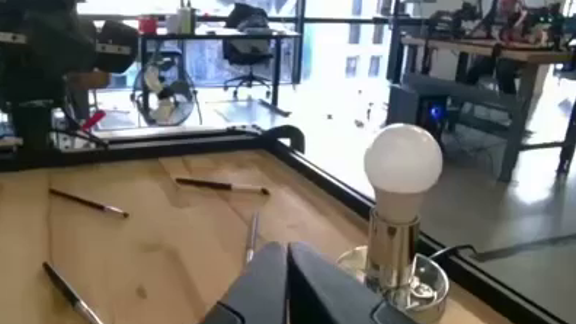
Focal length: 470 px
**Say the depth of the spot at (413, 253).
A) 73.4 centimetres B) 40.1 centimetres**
B) 40.1 centimetres

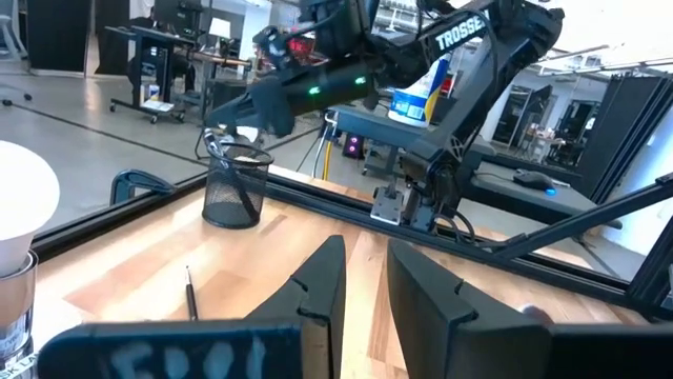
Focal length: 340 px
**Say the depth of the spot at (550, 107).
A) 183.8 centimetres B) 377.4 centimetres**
B) 377.4 centimetres

